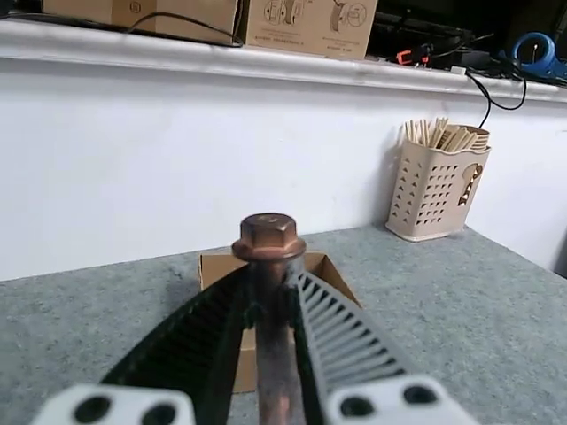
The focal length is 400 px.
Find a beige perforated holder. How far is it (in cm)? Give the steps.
Location: (438, 181)
Opposite edges: (427, 239), (446, 151)
Span in the image = √((446 − 427)² + (239 − 151)²) = 90 px
Real span ≈ 15.4 cm
Depth = focal length × real span / span in the image = 400 × 15.4 / 90 = 68.4 cm
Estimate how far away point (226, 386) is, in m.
0.09
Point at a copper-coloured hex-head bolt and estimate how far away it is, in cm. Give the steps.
Location: (268, 235)
Opposite edges: (240, 237), (298, 237)
Span in the image = 298 − 240 = 58 px
Real span ≈ 1.6 cm
Depth = focal length × real span / span in the image = 400 × 1.6 / 58 = 11.0 cm
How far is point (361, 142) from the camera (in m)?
0.63
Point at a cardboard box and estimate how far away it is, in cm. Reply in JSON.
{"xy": [215, 267], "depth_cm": 46.0}
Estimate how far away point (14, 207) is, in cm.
43.1
